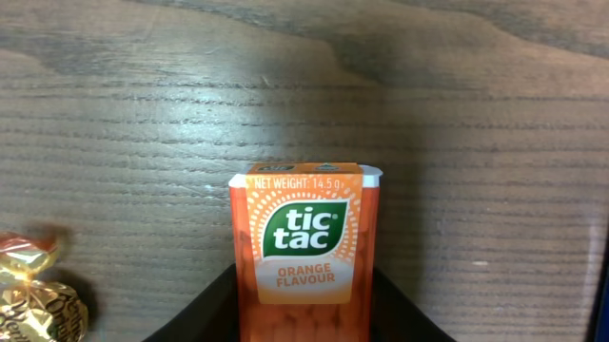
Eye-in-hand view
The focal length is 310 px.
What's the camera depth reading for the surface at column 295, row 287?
In this image, the depth of the surface at column 295, row 287 is roughly 3.0 in.
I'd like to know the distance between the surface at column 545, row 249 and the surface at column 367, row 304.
Taking depth into account, the surface at column 545, row 249 and the surface at column 367, row 304 are 2.6 in apart.
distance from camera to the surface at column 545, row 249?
The camera sees the surface at column 545, row 249 at a depth of 3.9 in.
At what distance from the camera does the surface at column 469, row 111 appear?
In this image, the depth of the surface at column 469, row 111 is roughly 3.5 in.
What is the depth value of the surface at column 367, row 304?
From the viewpoint of this photo, the surface at column 367, row 304 is 3.0 in away.
